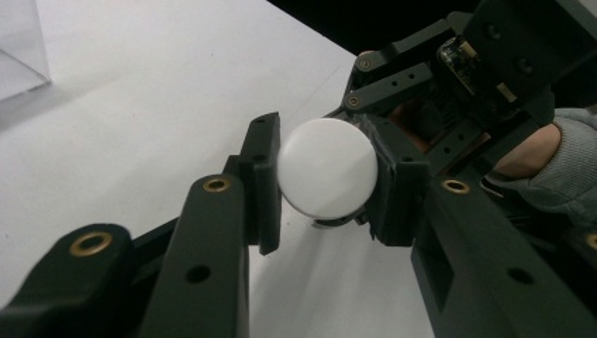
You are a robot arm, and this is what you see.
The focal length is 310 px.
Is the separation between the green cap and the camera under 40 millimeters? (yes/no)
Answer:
I don't see a green cap.
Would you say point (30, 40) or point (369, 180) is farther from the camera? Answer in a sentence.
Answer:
I think point (30, 40).
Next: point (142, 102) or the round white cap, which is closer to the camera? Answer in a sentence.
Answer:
The round white cap is closest.
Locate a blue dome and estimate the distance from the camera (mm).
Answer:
I'd need a view that shows the blue dome, and this one doesn't.
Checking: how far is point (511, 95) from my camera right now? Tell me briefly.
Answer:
Around 148 millimeters.
